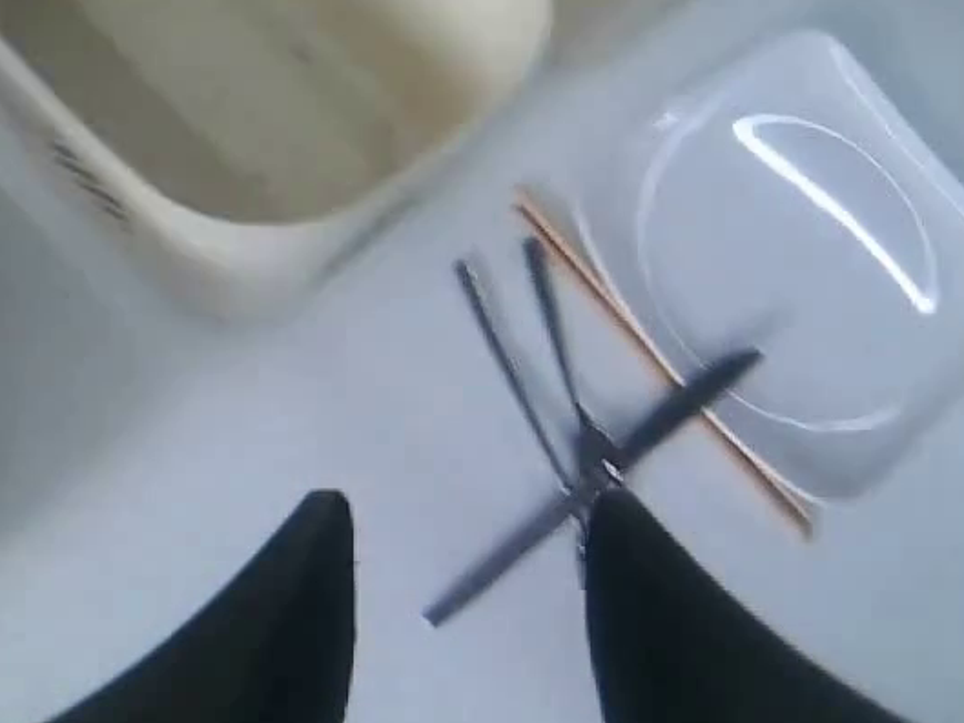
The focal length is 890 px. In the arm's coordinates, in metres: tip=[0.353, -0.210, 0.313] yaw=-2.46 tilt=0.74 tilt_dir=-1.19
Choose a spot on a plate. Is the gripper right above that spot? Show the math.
Plate: at (777, 215)
Spot straight below the gripper: (284, 613)
Gap right in the picture ≈ 0.265 m
Gap up in the picture ≈ 0.219 m
Picture right, in the arm's axes = (cos(yaw), sin(yaw)) = (cos(-2.46), sin(-2.46)) = (-0.777, -0.630)
Picture up, in the arm's axes = (-sin(yaw), cos(yaw)) = (0.630, -0.777)
Move = gap right · picture right + gap up · picture up = 0.265 · (-0.777, -0.630) + 0.219 · (0.630, -0.777) = (-0.068, -0.337) m
New position = tip + move = (0.353, -0.210) + (-0.068, -0.337) = (0.285, -0.547) m
Length of the move = √((-0.068)² + (-0.337)²) = 0.344 m
Lined up (within 0.02 m)? 0.344 ≥ 0.02, so no
